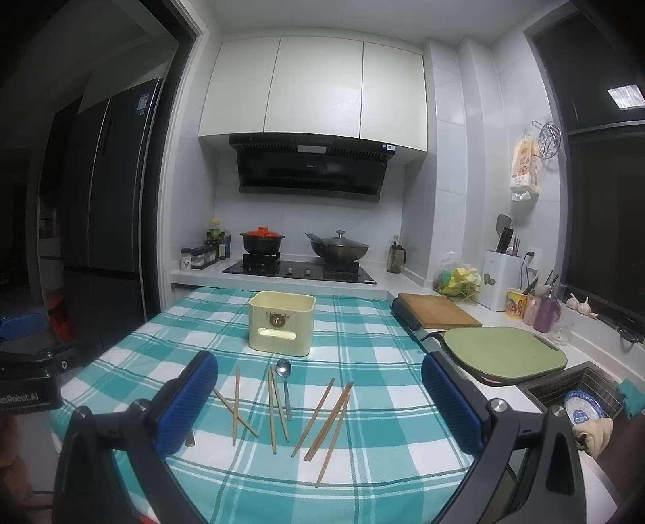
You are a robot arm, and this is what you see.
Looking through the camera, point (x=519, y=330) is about 0.614 m away.
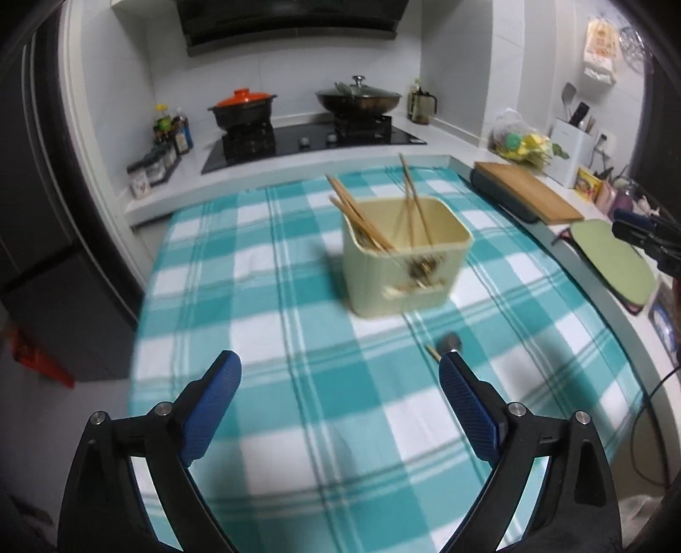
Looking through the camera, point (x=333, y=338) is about 0.354 m away.
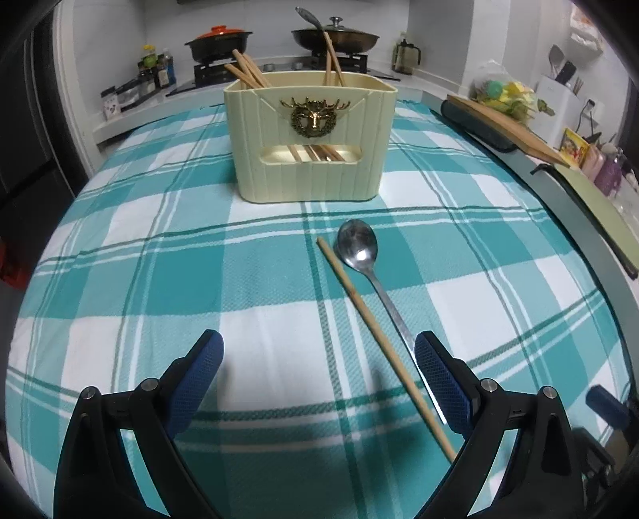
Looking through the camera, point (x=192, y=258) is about 0.204 m away.
